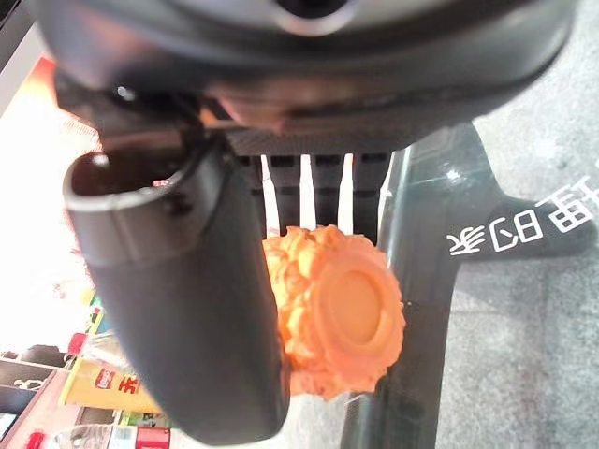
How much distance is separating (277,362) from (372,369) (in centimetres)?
4.2

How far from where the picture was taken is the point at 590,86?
6.41 inches

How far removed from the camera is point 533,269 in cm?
15.3

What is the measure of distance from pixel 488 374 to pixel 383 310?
0.303 feet

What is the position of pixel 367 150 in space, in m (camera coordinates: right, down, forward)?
(0.018, -0.022, 0.075)

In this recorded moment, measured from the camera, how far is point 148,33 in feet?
0.168

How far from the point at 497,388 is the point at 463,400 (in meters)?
0.020

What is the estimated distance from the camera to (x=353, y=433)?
8.17 inches

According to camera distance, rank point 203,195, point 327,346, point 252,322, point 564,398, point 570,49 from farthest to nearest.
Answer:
point 570,49
point 564,398
point 327,346
point 252,322
point 203,195

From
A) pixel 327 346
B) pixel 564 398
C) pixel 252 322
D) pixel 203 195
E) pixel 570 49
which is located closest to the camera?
pixel 203 195

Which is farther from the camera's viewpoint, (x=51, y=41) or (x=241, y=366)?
(x=241, y=366)

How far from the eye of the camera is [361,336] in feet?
0.350

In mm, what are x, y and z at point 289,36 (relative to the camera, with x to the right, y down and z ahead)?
(-1, -33, 48)

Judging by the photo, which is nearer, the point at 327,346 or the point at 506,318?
the point at 327,346

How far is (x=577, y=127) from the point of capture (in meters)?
0.159

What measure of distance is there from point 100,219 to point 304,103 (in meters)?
0.039

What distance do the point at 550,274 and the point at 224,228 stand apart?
0.566ft

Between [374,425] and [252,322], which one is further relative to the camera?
[374,425]

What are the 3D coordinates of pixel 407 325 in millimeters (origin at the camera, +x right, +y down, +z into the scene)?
(79, 66, 203)

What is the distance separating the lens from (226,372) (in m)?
0.072

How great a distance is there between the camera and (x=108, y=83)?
0.050m

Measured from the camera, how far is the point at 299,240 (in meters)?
0.117

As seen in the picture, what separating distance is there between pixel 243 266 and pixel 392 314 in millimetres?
79
